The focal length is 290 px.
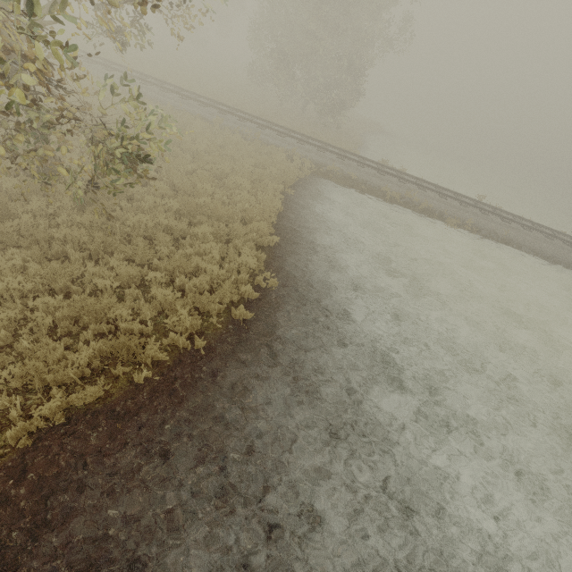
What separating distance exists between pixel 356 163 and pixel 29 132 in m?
17.4

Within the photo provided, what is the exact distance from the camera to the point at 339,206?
572 inches

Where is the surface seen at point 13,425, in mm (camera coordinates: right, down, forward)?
(-4059, 2086, 4266)

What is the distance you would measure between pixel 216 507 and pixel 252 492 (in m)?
0.57

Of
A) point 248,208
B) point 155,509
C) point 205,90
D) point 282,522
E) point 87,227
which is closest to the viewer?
point 155,509

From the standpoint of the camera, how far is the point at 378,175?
715 inches

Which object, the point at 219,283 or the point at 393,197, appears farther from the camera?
the point at 393,197

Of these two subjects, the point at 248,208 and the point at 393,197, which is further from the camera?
the point at 393,197

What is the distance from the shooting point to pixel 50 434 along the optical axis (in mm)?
4316

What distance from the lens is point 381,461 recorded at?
18.1 ft

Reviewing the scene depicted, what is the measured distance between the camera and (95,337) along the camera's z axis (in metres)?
5.65

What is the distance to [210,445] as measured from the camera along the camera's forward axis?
4.84 meters

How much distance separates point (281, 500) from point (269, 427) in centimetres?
113

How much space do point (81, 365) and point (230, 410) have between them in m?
2.80

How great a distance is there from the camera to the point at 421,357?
806cm

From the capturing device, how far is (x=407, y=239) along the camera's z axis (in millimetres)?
14156

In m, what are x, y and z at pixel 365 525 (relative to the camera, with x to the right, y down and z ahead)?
(1.31, 3.91, 4.68)

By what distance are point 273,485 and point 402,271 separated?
30.5 ft

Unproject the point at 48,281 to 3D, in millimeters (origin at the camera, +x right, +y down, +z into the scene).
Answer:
(-4939, -84, 5953)

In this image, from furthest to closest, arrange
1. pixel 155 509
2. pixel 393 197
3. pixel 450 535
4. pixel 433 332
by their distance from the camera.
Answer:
pixel 393 197
pixel 433 332
pixel 450 535
pixel 155 509

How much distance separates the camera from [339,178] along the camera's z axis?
56.4 feet

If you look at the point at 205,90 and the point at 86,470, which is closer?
the point at 86,470
